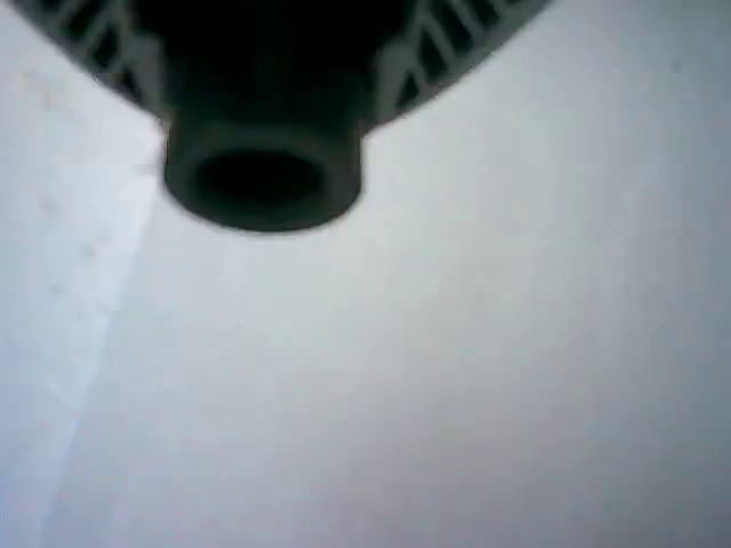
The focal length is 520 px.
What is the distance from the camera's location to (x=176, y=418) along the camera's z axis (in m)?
0.236

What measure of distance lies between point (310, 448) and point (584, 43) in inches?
8.54

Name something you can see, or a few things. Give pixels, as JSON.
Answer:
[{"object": "black sleeve", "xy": [264, 184]}]

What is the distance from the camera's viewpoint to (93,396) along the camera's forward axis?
0.234 m

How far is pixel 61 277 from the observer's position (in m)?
0.229

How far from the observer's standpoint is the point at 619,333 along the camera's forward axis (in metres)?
0.239

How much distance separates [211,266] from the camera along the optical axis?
0.230 metres

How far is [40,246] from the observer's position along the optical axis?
0.227 metres

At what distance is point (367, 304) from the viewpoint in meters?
0.234

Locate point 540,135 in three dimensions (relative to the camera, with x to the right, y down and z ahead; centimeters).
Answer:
(8.0, -5.8, 22.9)

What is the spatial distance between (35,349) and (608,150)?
26.9 centimetres

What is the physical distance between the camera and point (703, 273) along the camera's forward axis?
9.34 inches

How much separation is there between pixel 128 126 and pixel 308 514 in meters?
0.192

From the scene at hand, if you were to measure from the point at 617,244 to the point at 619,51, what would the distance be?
8.4 centimetres

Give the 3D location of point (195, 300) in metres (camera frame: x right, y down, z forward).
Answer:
(-0.073, 0.016, 0.232)
